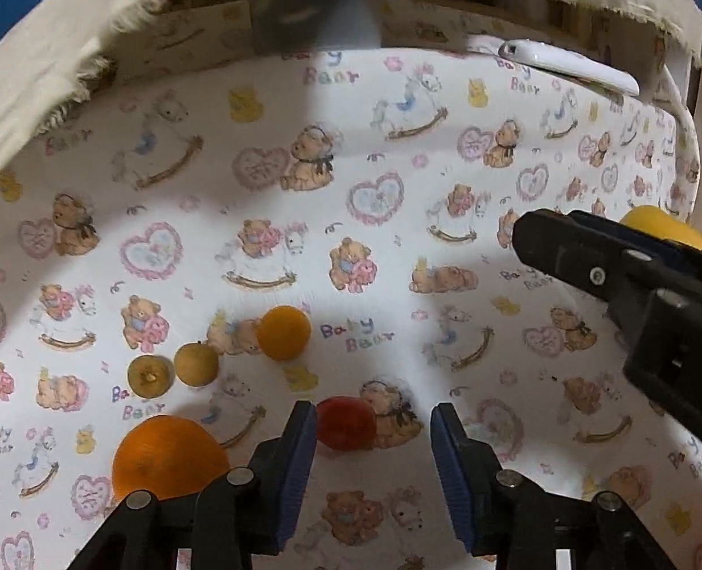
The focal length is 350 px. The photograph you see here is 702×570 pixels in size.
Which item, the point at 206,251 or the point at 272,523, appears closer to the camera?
the point at 272,523

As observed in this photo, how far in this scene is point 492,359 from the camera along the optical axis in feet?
0.564

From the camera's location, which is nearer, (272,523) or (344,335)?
(272,523)

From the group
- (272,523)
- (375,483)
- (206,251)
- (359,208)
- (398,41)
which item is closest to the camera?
(272,523)

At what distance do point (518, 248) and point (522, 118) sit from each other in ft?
0.483

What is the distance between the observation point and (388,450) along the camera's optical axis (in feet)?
0.447

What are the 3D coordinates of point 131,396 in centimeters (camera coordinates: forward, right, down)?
(15.9, -12.3, 5.8)

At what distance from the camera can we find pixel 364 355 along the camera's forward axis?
0.589 ft

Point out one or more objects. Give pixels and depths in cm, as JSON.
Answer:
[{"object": "red fruit", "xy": [347, 423], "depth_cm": 13.2}, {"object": "printed cloth", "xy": [372, 197], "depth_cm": 20.0}]

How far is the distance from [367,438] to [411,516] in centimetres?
3.7

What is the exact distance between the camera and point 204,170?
153 mm

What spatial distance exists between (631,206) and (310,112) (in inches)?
13.81

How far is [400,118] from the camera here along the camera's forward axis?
0.173 m

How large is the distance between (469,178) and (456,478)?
0.628ft

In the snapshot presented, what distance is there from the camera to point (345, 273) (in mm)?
213

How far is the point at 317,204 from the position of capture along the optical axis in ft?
0.623

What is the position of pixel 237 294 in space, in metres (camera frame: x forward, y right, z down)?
(0.194, -0.066, 0.005)

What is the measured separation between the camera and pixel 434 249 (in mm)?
230
